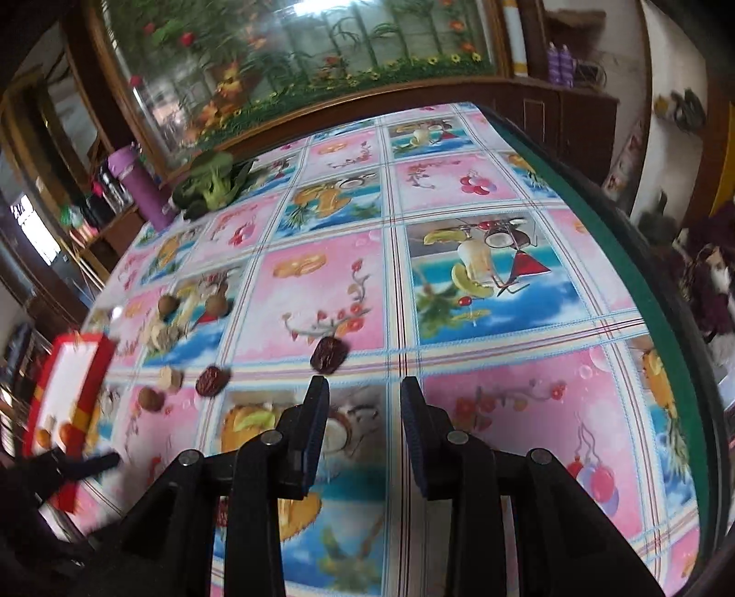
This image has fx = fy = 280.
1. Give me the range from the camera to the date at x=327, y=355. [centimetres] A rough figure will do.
Maybe 18 cm.
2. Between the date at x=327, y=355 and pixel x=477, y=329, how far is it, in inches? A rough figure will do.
About 4 in, straight-line.
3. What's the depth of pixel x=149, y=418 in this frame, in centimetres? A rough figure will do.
Roughly 19 cm from the viewpoint.
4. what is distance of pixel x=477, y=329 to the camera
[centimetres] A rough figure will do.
It's 17 cm away.
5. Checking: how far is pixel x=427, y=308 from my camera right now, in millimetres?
Roughly 191 mm.
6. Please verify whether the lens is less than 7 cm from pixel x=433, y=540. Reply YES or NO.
NO
